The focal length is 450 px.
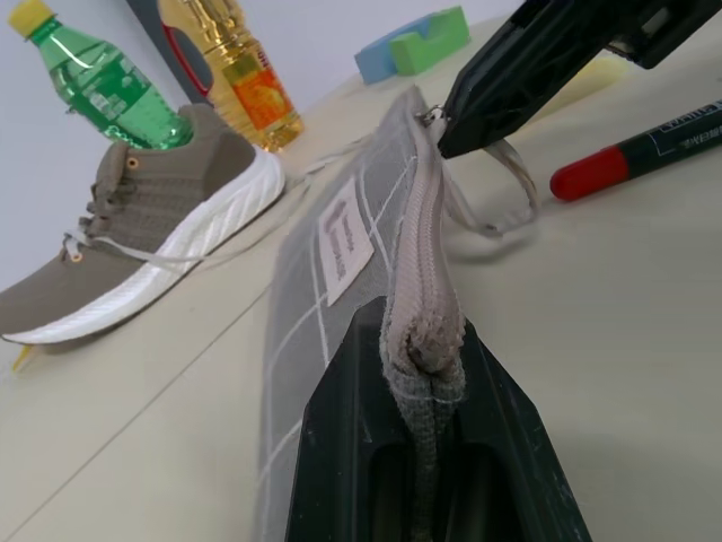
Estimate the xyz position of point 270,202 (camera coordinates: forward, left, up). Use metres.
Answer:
(0.407, 0.083, 0.065)

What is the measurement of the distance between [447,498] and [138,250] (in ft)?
1.137

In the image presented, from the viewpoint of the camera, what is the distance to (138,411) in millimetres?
239

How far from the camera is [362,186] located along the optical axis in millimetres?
175

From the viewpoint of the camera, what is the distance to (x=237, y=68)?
54.2 centimetres

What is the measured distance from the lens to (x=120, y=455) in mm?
214

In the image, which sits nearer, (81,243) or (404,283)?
(404,283)

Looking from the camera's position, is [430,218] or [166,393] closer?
[430,218]

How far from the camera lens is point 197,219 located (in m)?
0.370

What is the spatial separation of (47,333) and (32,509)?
0.518 ft

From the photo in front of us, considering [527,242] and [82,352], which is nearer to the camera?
[527,242]

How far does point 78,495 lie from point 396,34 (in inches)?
25.07

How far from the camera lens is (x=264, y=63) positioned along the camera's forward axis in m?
0.564

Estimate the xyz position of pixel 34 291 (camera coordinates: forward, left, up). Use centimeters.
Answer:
(34.5, 25.6, -1.4)

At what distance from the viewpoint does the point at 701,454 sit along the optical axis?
0.105 m

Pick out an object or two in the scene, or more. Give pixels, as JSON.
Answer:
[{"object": "pull cord", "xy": [508, 197]}]

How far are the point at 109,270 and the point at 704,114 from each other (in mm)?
379

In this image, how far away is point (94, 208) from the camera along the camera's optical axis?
0.363m
